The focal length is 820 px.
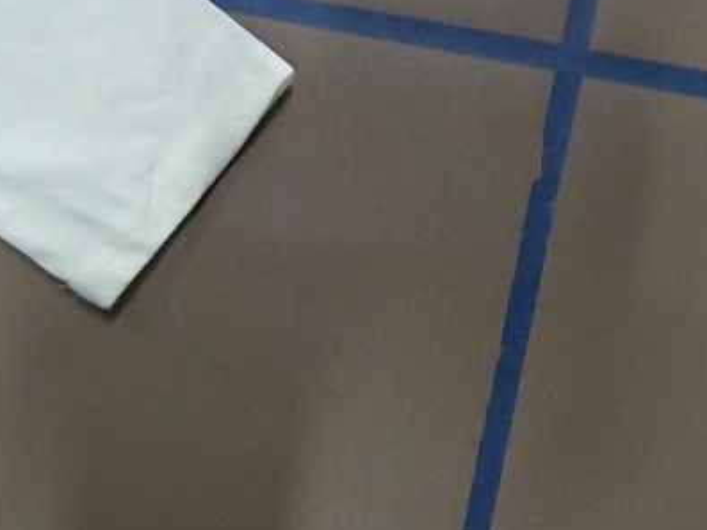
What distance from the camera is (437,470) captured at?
1.042 ft

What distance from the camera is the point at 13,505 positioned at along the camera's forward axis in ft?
1.044

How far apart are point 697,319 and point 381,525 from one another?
0.142 metres

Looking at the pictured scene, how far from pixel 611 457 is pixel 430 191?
122mm

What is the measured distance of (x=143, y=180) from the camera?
31.1cm

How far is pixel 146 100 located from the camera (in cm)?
31.1

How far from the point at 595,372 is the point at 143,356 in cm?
17.3

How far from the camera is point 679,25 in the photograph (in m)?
0.312

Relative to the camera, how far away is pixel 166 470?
31.8cm

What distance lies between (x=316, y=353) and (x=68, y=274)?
100mm

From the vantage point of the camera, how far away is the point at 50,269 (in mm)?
311

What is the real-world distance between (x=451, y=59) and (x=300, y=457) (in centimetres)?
16.3

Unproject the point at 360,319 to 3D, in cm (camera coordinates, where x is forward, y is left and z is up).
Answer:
(31.6, -0.3, -2.1)

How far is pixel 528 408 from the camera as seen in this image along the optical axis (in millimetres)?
317

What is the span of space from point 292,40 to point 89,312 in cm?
13.2

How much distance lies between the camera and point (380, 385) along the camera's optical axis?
0.317 m

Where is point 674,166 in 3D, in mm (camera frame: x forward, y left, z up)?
(314, -119, 37)

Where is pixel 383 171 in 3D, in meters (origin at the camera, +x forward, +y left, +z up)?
(0.315, -0.011, 0.036)
